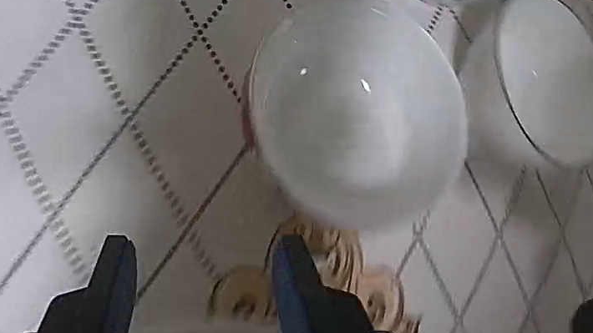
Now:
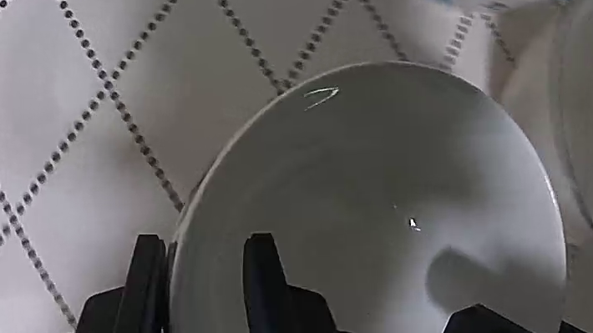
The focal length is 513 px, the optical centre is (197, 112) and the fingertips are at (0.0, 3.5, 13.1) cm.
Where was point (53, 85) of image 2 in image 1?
[160, 29]
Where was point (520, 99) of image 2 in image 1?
[474, 67]
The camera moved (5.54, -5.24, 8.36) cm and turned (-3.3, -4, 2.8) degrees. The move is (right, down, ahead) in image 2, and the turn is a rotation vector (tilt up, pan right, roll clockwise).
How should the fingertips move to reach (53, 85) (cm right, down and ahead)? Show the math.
Same point in image 1: (160, 29)
Lens distortion: small
Without the rotation = (160, 29) rotated by (3.3, 4, -2.8) degrees = (191, 0)
Disparity in x = 191 - 53 = 138 px
Pixels from centre = 191 - 197 = -6 px
Depth = (focal length × move right - pixels from centre × move ahead) / disparity = (513 × 5.54 - (-6) × 8.36) / 138 = (2842.02 - (-50.16)) / 138 = 2892.18 / 138 = 21.0 cm
Right of the camera ≈ -6.1 cm
Down from the camera ≈ -1.1 cm
From the fingertips = (right, down, depth) - fingertips = (-6.1, -1.1, 21.0) - (0.0, 3.5, 13.1) = (-6.1, -4.6, 7.9) cm
Between the fingers? no
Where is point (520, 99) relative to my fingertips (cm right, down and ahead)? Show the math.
Same point in image 1: (474, 67)
Lens distortion: too large to triangulate
Estimated depth ≈ 19.6 cm
Right of the camera ≈ 14.4 cm
Down from the camera ≈ -0.6 cm
From the fingertips = (right, down, depth) - fingertips = (14.4, -0.6, 19.6) - (0.0, 3.5, 13.1) = (14.4, -4.1, 6.5) cm
Between the fingers? no
